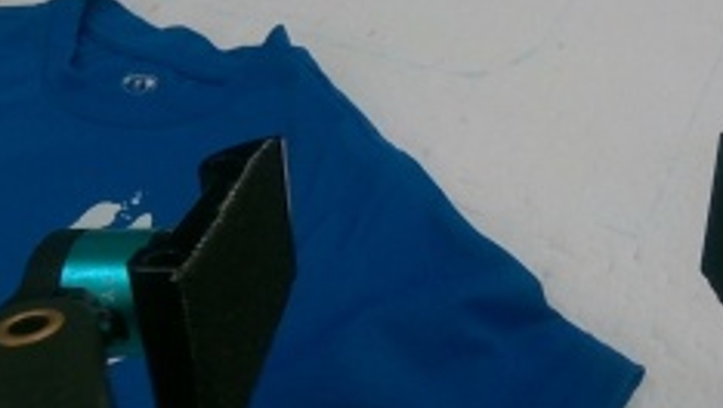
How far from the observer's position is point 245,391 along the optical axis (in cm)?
8.8

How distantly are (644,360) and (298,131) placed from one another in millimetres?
149

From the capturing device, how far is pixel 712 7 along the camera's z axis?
283mm

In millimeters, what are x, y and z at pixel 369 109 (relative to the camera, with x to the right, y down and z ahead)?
(4, -39, 276)

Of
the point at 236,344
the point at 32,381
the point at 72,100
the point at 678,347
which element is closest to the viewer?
the point at 32,381

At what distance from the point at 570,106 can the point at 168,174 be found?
0.16m

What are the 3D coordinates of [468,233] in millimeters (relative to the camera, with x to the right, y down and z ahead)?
(34, 9, 212)

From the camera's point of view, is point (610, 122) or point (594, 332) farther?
point (610, 122)

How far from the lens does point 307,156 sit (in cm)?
25.3

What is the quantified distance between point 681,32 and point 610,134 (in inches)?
2.86

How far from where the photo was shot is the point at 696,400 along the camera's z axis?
0.570 ft

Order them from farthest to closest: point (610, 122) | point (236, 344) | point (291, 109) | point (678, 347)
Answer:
point (291, 109), point (610, 122), point (678, 347), point (236, 344)

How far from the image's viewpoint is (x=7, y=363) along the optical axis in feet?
0.21

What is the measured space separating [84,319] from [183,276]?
0.01m

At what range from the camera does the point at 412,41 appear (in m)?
0.30

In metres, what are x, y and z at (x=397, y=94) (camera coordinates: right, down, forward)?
(0.016, -0.046, 0.280)

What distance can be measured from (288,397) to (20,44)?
0.829ft

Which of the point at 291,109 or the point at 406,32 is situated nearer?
the point at 291,109

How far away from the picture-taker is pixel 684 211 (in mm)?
215

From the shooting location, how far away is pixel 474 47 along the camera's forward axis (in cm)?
29.1

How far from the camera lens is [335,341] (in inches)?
7.86

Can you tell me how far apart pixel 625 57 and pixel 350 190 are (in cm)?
13.3

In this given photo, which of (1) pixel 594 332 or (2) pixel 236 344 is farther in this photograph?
(1) pixel 594 332
